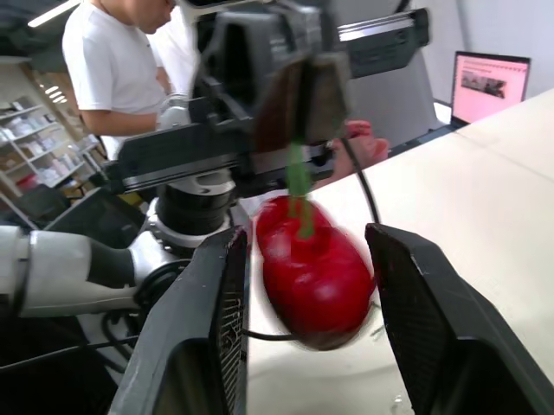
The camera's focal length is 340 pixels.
The estimated distance from the cherry at pixel column 313, row 275 to the person at pixel column 113, row 78 is 104.6 cm.
A gripper closing on the cherry at pixel column 313, row 275 needs an opening of about 2.5 cm.
Between the cherry at pixel column 313, row 275 and the person at pixel column 113, row 78, the one that lies farther from the camera is the person.
